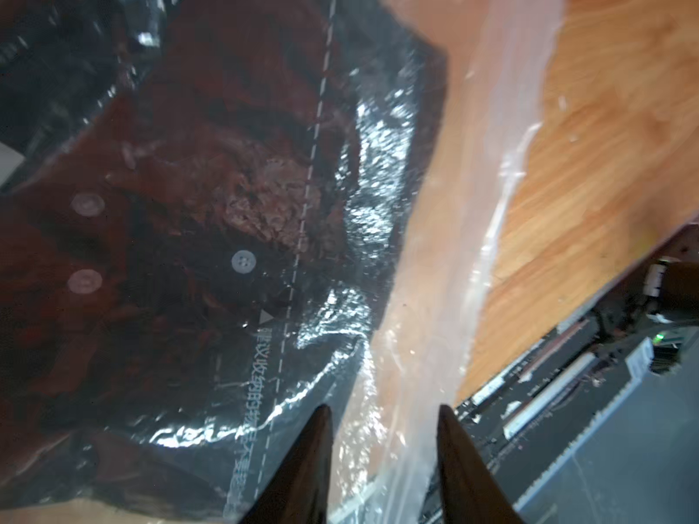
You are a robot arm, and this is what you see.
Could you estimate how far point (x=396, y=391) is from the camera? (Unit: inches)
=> ~9.0 in
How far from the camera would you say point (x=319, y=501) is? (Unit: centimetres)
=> ~8.7 cm
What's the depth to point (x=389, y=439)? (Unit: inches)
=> ~9.0 in
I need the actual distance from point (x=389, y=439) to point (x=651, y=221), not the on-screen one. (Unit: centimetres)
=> ~36.4 cm
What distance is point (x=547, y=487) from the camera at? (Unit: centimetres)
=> ~28.0 cm
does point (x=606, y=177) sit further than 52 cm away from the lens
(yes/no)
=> no
